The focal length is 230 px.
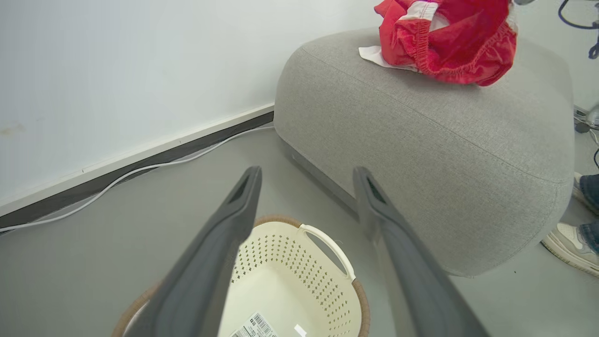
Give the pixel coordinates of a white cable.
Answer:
(160,165)

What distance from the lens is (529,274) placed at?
0.493 metres

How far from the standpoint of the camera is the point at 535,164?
0.271 m

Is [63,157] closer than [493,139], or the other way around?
[493,139]

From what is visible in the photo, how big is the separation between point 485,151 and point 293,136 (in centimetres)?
33.7

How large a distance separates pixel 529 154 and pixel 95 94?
0.658m

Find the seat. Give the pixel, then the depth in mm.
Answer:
[420,131], 325 mm

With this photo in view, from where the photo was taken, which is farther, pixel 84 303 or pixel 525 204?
pixel 84 303

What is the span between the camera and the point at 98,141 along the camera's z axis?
42.4 cm

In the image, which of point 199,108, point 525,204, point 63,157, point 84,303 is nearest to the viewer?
point 525,204

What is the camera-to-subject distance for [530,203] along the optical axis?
26.6 centimetres

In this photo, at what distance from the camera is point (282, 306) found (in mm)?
380

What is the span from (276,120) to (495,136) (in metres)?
0.400

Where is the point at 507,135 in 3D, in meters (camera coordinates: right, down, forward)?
(0.277, -0.036, 0.293)

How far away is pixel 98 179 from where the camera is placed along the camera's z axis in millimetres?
456

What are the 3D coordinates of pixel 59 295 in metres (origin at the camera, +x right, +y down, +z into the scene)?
(-0.376, 0.209, 0.331)

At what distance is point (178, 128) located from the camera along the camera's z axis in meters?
0.536

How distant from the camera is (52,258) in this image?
0.364 metres

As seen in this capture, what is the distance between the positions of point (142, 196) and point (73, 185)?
121 mm
